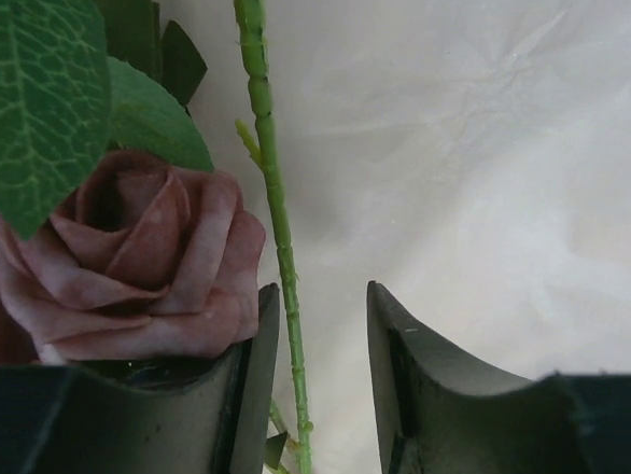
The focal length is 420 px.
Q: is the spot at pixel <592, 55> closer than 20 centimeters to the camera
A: Yes
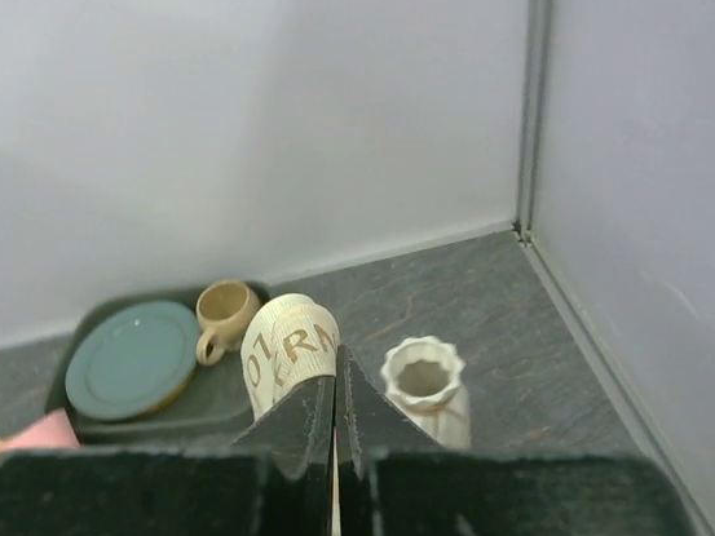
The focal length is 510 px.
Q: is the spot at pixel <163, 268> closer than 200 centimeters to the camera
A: Yes
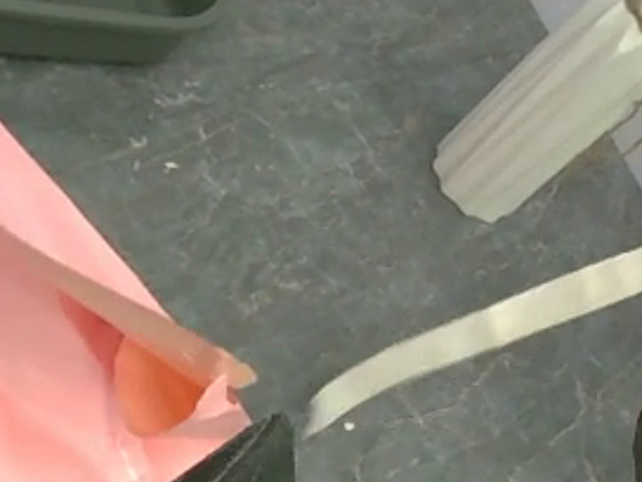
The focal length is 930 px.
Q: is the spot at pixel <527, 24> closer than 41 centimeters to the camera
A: No
